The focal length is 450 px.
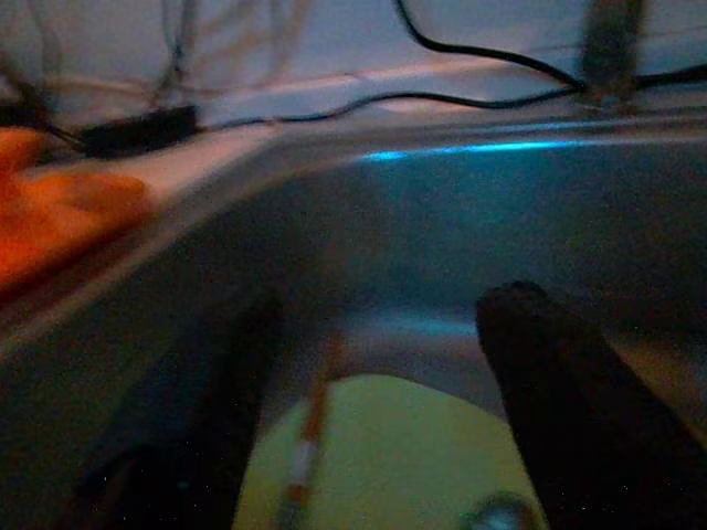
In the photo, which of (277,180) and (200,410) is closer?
(200,410)

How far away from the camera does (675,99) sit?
29.4 centimetres

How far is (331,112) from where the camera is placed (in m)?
0.420

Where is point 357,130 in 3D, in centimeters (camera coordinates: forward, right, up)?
(37.2, 0.3, 10.8)

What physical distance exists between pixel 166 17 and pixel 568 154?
0.398 m

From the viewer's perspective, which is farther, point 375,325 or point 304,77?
point 304,77

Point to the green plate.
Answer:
(386, 443)

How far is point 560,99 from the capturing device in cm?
32.8

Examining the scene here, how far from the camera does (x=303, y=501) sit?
26.8 centimetres

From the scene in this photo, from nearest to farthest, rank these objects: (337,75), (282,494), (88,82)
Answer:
1. (282,494)
2. (337,75)
3. (88,82)

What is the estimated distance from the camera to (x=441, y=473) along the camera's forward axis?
271 millimetres

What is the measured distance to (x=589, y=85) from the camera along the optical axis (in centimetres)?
28.1

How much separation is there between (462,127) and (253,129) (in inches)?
8.57

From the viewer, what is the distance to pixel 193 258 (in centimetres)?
27.2

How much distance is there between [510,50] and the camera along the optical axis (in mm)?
344

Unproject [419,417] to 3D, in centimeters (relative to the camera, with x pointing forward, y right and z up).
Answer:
(30.8, 4.6, -11.2)

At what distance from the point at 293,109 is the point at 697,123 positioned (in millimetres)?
326

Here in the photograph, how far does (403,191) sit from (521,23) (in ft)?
0.511
